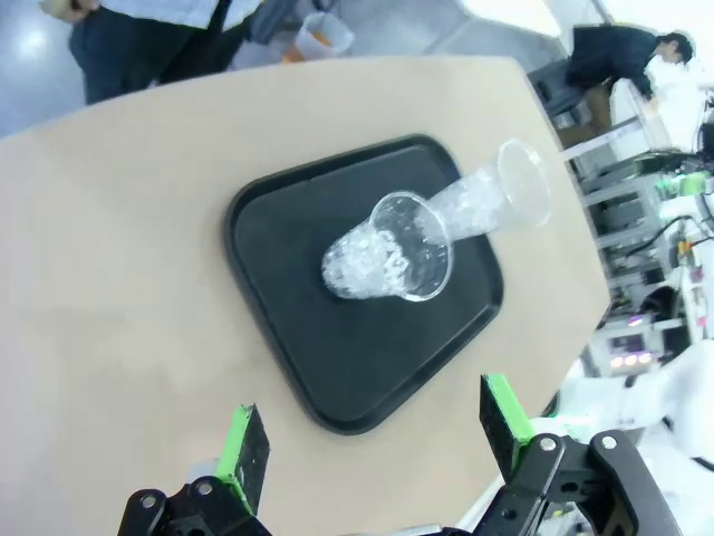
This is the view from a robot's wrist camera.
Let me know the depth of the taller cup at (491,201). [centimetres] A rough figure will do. The z-distance from the camera to the taller cup at (491,201) is 38 centimetres.
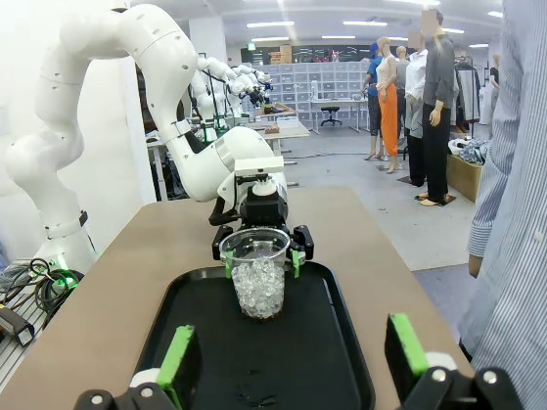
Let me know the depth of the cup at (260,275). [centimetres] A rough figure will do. The z-distance from the camera to the cup at (260,275) is 42 centimetres.
